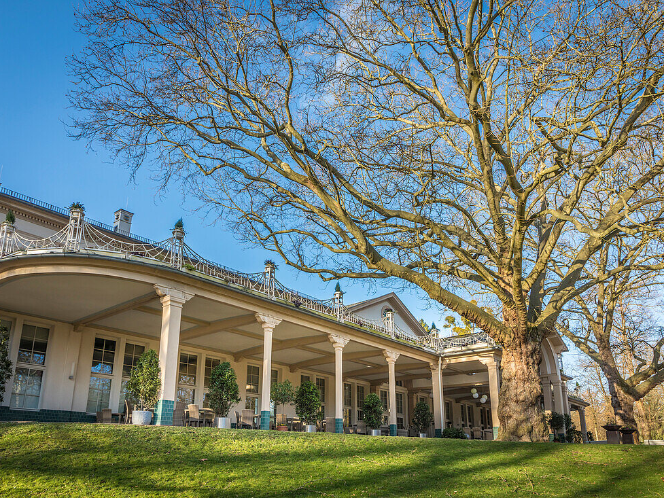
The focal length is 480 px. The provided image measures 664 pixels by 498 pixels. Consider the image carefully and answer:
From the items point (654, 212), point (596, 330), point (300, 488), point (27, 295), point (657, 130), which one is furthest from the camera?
point (596, 330)

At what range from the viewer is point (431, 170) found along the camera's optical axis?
30.2 ft

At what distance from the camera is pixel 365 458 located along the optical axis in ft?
28.2

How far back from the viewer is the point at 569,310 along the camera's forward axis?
653 inches

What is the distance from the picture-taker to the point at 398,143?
31.4 feet

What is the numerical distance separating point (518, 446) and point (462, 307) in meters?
3.01

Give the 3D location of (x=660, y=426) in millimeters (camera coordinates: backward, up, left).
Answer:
(-33782, -12791, -23726)

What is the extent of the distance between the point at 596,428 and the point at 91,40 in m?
52.6

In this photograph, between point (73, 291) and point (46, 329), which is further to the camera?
point (46, 329)

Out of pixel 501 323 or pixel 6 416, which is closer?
pixel 501 323

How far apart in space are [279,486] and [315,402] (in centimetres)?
1069

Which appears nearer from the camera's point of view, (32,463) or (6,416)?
(32,463)

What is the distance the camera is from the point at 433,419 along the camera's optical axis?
2420 cm

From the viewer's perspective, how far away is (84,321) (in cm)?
1605

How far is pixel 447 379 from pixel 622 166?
18.1 meters

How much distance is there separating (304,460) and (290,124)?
20.1ft

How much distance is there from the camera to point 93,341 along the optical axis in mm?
16842

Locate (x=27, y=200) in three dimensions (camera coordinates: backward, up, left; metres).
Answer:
(-16.61, 1.65, 10.43)

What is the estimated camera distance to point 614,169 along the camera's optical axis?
10030mm

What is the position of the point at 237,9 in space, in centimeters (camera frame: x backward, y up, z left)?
(-847, 423, 166)

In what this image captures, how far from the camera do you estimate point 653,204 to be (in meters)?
11.6

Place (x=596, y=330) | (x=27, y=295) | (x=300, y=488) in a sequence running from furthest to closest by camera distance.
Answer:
(x=596, y=330), (x=27, y=295), (x=300, y=488)

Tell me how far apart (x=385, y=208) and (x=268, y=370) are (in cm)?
741
